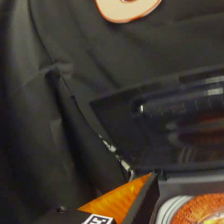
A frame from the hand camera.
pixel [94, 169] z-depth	89.8 centimetres.
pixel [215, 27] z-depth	44.3 centimetres.
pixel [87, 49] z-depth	76.2 centimetres.
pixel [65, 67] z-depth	80.9 centimetres.
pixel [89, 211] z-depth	9.9 centimetres.
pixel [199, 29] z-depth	47.5 centimetres.
